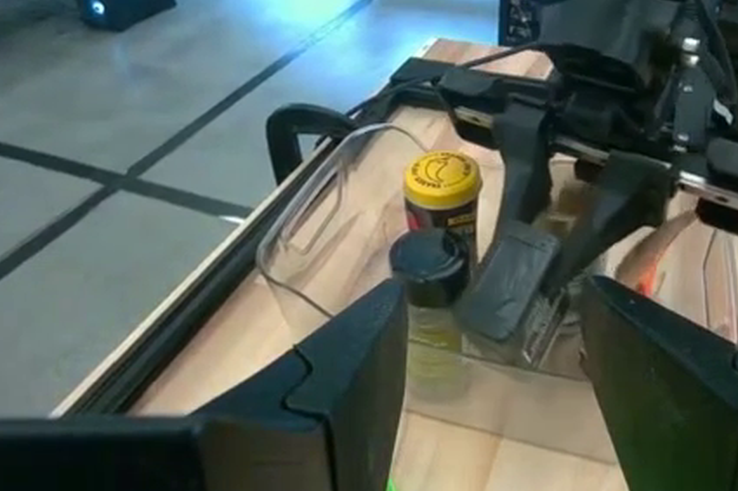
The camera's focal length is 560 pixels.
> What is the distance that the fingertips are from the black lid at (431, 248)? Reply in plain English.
The black lid at (431, 248) sits 20.0cm from the gripper's fingertips.
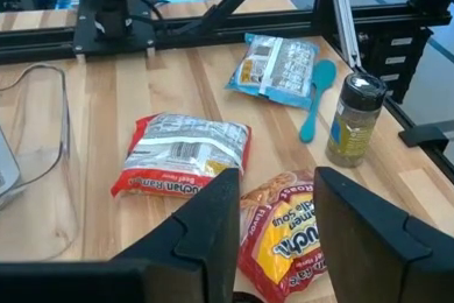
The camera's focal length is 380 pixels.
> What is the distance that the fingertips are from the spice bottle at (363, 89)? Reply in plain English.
The spice bottle at (363, 89) sits 29.7cm from the gripper's fingertips.
